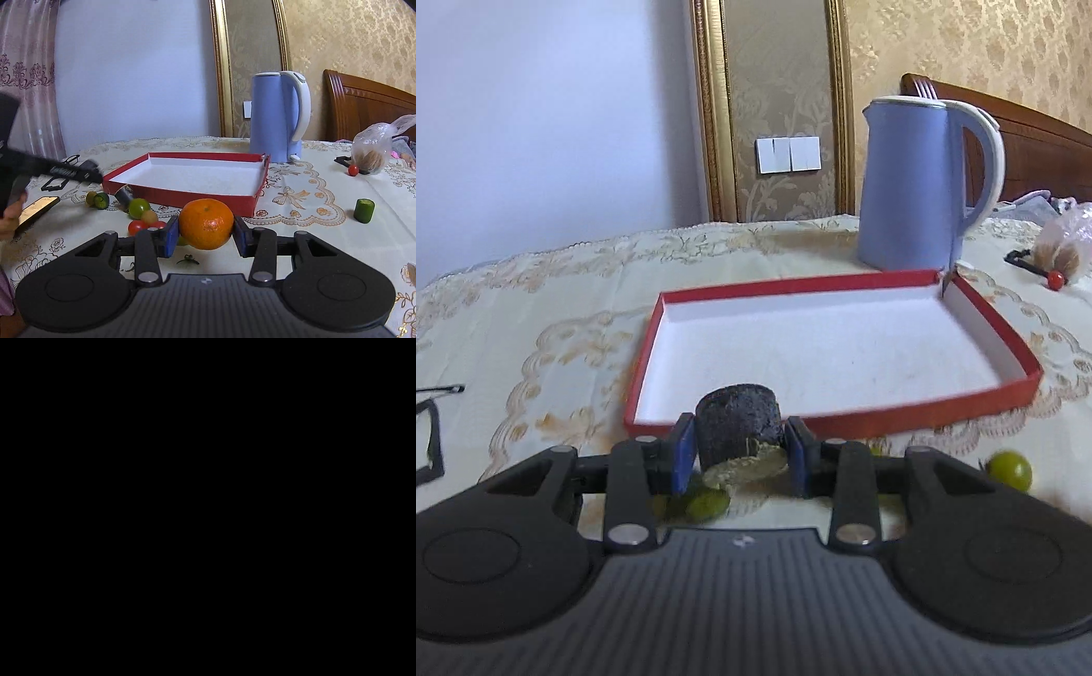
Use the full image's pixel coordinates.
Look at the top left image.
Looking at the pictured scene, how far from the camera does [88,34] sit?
0.93 metres

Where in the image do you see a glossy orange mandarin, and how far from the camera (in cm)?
[206, 223], 12.0 cm

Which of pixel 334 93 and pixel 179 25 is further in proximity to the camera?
pixel 179 25

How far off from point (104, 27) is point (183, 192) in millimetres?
1377

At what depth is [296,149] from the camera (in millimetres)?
462

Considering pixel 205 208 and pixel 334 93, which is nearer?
pixel 205 208

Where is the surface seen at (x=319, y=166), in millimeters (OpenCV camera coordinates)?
(284, -17, 426)

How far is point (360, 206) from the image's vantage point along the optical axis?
0.21 metres

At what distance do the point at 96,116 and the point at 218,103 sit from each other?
2.741 feet

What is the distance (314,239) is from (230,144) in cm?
62.9

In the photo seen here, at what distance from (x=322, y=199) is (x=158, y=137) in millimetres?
1050

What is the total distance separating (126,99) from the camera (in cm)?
110.1

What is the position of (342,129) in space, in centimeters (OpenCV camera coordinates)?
(76.8, -25.2, 87.4)

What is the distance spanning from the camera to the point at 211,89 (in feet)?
3.45

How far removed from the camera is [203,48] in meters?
0.96

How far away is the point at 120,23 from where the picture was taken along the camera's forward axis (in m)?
0.90

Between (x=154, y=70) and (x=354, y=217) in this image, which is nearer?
(x=354, y=217)

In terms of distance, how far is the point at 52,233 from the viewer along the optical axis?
0.810 ft
